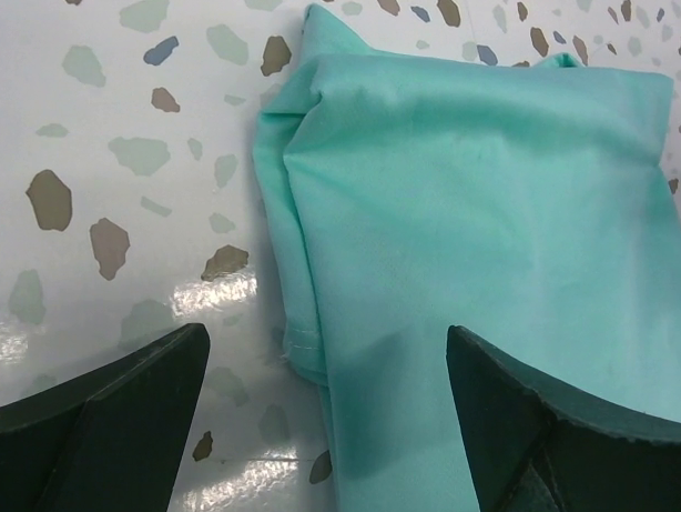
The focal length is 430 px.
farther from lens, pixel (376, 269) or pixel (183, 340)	Pixel (376, 269)
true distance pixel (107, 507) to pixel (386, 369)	10.1 centimetres
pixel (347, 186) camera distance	17.1 centimetres
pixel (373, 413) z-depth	15.9 centimetres
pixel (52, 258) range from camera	14.3 centimetres
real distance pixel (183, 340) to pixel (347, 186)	8.4 centimetres
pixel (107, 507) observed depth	8.5 centimetres
